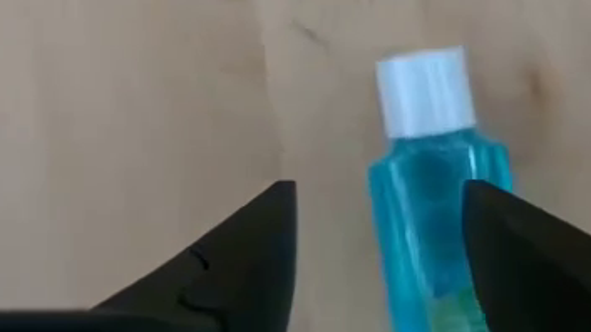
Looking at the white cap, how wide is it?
~21 millimeters.

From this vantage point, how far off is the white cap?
~133 millimeters.

